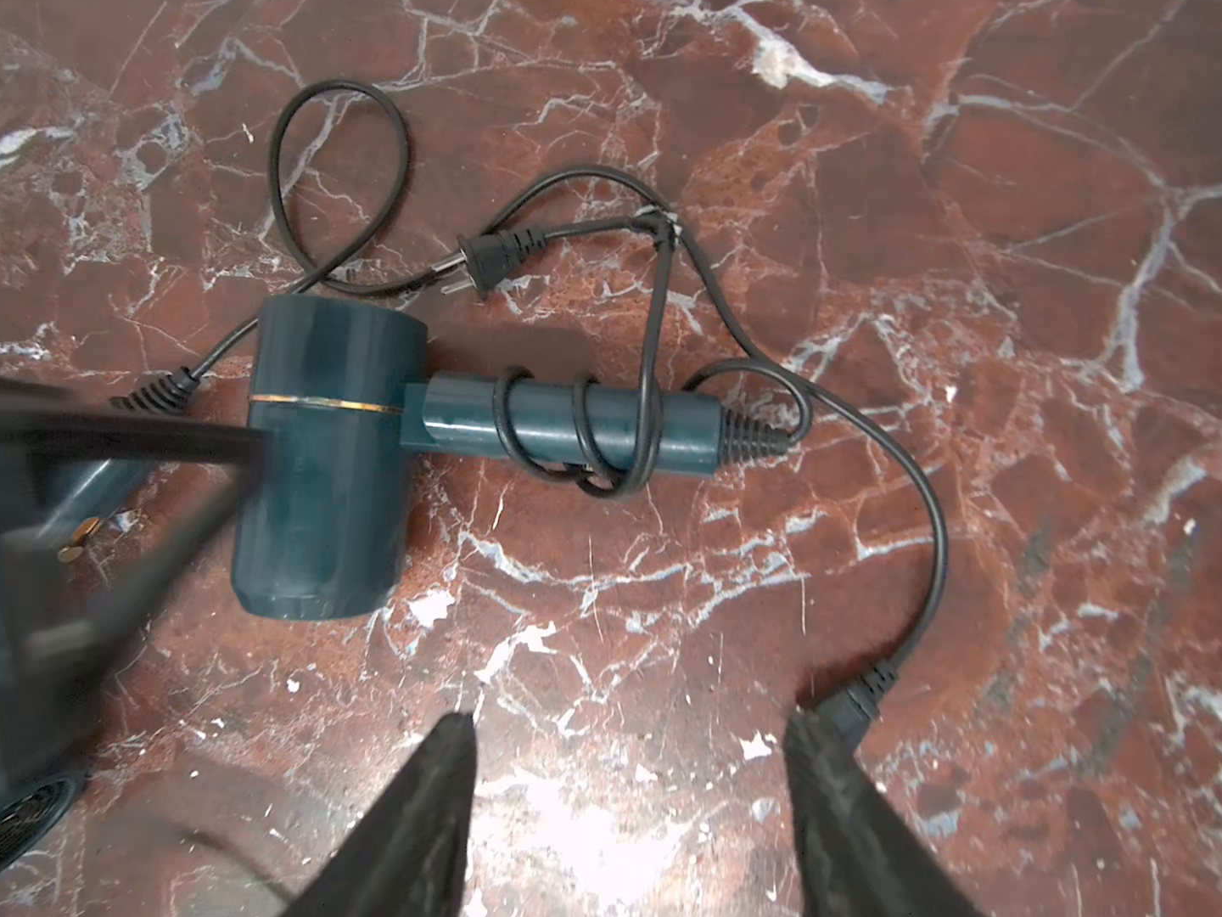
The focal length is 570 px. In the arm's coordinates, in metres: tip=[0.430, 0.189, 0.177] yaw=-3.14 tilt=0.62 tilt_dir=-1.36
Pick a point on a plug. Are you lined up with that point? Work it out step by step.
Plug: pixel (849, 708)
Spot straight below the gripper: (679, 591)
Error right in the image ≈ 0.069 m
Error up in the image ≈ -0.039 m
Image right, in the arm's axes = (cos(yaw), sin(yaw)) = (cos(-3.14), sin(-3.14)) = (-1.000, -0.002)
Image up, in the arm's axes = (-sin(yaw), cos(yaw)) = (0.002, -1.000)
Move = error right · image right + error up · image up = 0.069 · (-1.000, -0.002) + (-0.039) · (0.002, -1.000) = (-0.069, 0.039) m
Target = tip + move = (0.430, 0.189) + (-0.069, 0.039) = (0.361, 0.228) m
Distance to move = √((-0.069)² + 0.039²) = 0.079 m
Lined up (within 0.02 m)? 0.079 ≥ 0.02, so no
